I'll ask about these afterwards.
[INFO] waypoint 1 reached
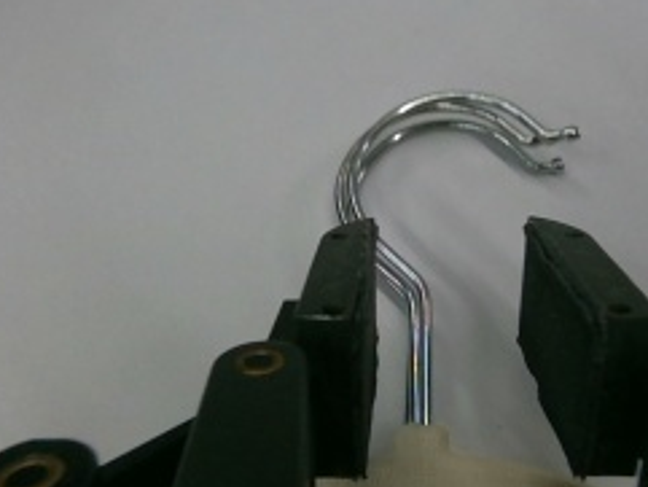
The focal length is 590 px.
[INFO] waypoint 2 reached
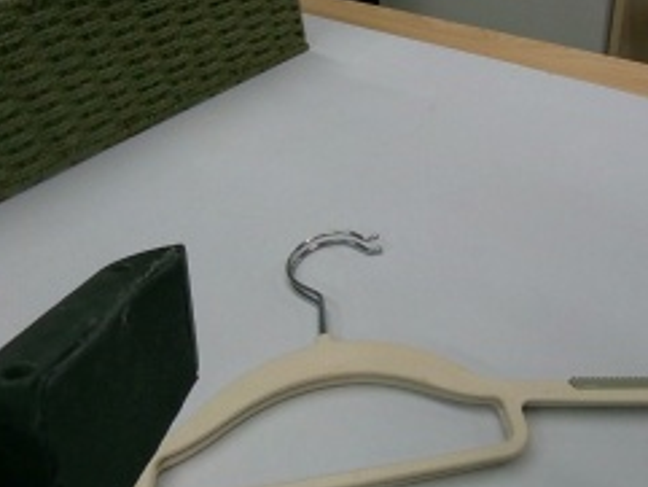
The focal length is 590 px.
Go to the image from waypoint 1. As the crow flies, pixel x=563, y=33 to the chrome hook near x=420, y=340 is 9 centimetres.
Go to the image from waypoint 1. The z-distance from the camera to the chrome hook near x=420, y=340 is 13 centimetres.
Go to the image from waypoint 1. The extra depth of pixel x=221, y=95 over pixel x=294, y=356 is 10 centimetres.
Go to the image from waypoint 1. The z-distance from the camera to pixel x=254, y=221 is 15 centimetres.
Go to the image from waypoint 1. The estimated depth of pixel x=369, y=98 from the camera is 16 centimetres.
